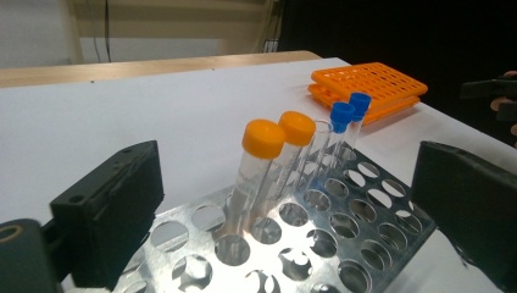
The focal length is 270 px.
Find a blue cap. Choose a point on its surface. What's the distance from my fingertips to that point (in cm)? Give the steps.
Where the fingertips would meet: pixel (281, 151), depth ~ 11.2 cm
Blue cap: pixel (343, 110), depth ~ 18.8 cm
Forward = object depth - fingertip depth = 18.8 - 11.2 = 7.6 cm
Right of the fingertips ~ 5.1 cm
Down from the fingertips ~ -2.8 cm
Distance = sqrt(forward**2 + right**2 + down**2) = sqrt(7.6**2 + 5.1**2 + (-2.8)**2) = 9.6 cm
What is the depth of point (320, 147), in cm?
19.7
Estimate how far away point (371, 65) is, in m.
0.566
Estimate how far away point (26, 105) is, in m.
0.304
